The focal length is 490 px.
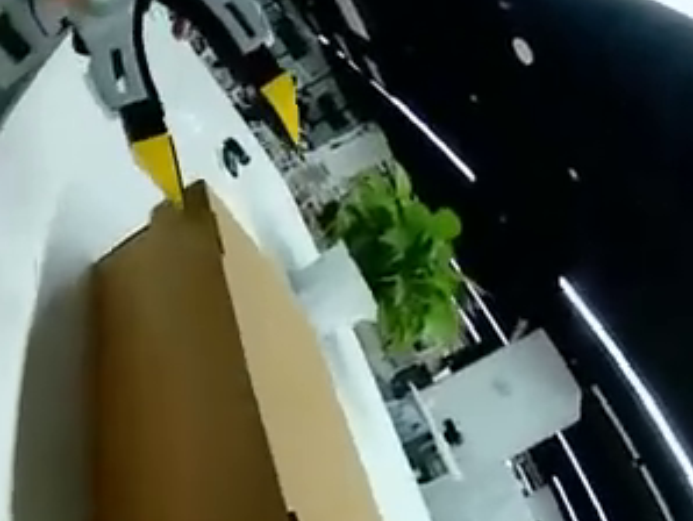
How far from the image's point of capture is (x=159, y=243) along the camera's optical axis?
0.279 m

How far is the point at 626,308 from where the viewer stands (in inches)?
133.06

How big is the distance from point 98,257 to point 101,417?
5.43 inches

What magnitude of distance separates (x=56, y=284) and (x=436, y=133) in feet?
17.814

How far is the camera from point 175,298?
9.43 inches

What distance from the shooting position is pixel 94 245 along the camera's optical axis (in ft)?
1.034

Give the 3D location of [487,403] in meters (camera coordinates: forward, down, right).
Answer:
(4.897, 1.469, 1.518)

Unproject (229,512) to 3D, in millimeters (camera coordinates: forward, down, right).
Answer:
(153, 89, -41)

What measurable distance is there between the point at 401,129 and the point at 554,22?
2887 mm

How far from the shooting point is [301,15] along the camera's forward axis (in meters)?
5.455

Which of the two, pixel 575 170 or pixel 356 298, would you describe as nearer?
pixel 356 298

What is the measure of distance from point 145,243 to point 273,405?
15.1 cm

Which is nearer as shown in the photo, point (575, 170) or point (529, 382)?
point (575, 170)

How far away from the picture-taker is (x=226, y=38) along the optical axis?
26.2 centimetres

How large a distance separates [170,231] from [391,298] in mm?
624

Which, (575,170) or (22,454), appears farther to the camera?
(575,170)

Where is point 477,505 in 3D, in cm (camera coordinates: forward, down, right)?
(115.0, 63.4, 36.4)

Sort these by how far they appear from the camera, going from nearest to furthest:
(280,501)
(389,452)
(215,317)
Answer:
(280,501), (215,317), (389,452)

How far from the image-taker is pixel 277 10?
5.407m

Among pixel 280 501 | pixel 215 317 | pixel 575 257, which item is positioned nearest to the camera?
pixel 280 501

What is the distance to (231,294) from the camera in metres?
0.223

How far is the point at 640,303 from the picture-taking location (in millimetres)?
3162

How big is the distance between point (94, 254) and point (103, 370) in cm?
10.9
